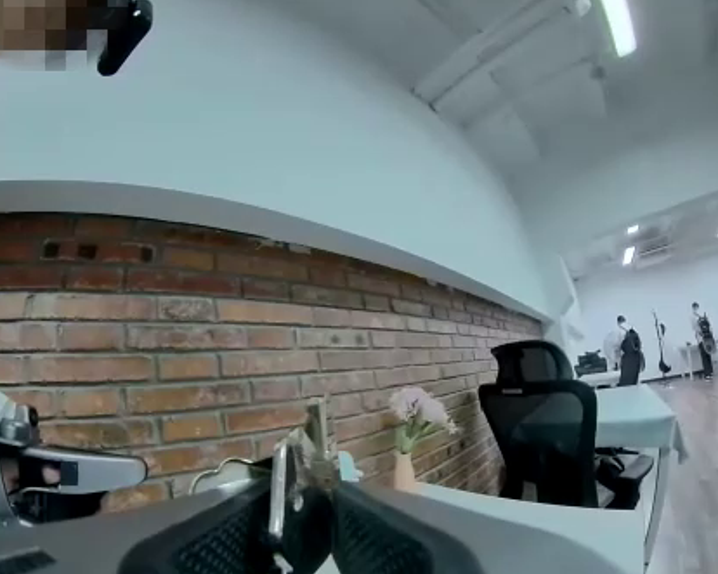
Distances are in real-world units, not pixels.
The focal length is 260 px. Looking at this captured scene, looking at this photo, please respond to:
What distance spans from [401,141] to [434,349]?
83.6 cm

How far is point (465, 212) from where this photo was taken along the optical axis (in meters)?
1.257

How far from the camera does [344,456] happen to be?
1.481ft

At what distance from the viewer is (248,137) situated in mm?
531

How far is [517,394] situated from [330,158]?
3.057 feet

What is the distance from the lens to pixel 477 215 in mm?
1383

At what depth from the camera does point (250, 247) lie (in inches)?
23.11

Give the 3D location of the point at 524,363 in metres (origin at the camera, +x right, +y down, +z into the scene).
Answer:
(0.580, 0.236, 0.829)

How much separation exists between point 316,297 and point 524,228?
256.2 cm

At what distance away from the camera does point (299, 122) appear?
67.0cm

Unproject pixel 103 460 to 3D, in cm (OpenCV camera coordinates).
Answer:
(-19.6, 12.6, 11.2)

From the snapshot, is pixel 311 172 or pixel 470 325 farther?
pixel 470 325

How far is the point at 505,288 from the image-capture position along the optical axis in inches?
52.22

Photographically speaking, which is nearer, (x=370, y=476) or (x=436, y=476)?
(x=370, y=476)

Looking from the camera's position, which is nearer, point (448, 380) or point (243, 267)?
point (243, 267)

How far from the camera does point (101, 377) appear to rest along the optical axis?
29.2cm

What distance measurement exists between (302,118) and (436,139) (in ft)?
3.310

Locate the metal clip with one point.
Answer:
(276, 495)
